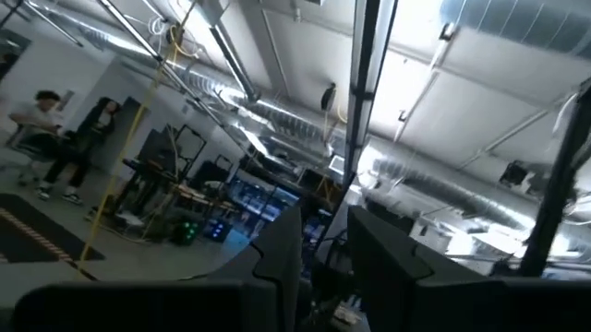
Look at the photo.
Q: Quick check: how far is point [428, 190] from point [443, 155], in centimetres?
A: Estimated: 74.5 centimetres.
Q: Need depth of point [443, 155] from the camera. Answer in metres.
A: Its depth is about 3.353 metres.
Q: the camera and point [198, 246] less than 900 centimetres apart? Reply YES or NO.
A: YES
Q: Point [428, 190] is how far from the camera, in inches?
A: 155.5 inches or so.
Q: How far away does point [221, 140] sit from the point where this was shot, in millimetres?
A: It's about 4907 millimetres away.
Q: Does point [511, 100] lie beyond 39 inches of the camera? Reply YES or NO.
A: YES
